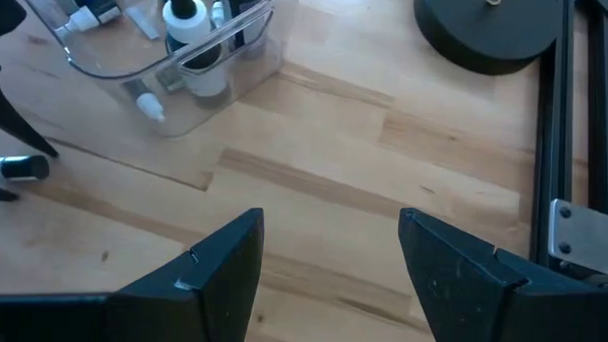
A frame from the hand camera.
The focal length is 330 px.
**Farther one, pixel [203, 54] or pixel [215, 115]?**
pixel [215, 115]

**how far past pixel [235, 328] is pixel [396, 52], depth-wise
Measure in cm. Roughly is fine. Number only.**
26

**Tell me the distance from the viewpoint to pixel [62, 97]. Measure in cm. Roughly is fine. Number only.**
29

